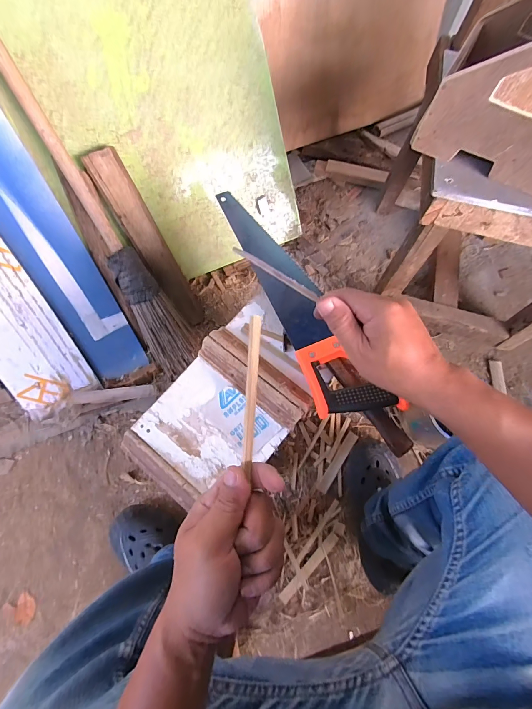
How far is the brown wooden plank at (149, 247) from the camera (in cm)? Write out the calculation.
Edges: (95, 150), (195, 325)
Actual size ≈ 44.1 cm
Apparent size = √((195 − 95)² + (325 − 150)²) = 202 px
Focal length ≈ 320 px
Distance from the camera = focal length × actual size / apparent size = 320 × 44.1 / 202 = 69.9 cm
